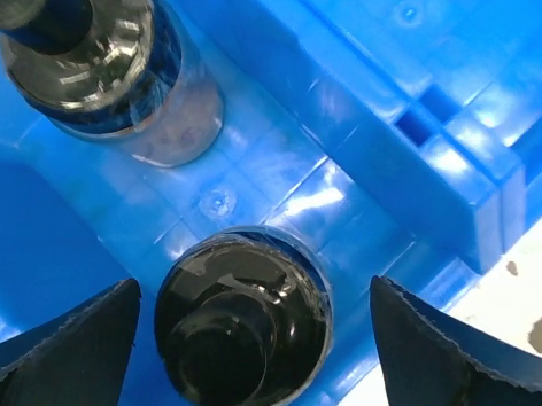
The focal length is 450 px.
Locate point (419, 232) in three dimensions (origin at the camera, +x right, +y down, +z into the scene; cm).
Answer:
(7.4, 1.5, 22.0)

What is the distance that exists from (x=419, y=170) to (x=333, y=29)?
5.4 centimetres

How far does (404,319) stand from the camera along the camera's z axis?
107 millimetres

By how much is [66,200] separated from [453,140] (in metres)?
0.214

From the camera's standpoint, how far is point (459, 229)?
0.533 feet

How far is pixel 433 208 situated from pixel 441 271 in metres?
0.039

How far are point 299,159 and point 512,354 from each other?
0.594 feet

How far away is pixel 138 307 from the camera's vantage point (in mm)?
147

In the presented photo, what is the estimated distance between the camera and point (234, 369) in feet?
0.339

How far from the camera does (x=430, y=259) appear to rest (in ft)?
0.676

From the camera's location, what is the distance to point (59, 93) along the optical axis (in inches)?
5.89

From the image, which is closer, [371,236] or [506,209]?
[506,209]

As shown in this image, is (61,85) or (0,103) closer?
(61,85)

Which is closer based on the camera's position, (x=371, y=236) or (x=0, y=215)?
(x=0, y=215)

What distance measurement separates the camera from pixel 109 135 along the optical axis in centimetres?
17.0

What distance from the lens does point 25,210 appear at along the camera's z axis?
21.4cm

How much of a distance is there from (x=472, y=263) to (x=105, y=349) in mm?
143

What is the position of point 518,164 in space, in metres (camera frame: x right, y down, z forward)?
(0.077, -0.012, 0.136)

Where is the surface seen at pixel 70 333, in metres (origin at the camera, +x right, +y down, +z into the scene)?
(-0.044, 0.029, 0.098)

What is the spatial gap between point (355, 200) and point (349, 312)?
0.202 ft

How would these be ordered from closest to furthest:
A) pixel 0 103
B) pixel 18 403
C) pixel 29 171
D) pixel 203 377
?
pixel 18 403, pixel 203 377, pixel 0 103, pixel 29 171

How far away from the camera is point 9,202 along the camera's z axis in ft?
0.681

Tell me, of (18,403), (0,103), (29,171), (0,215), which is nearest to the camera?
(18,403)
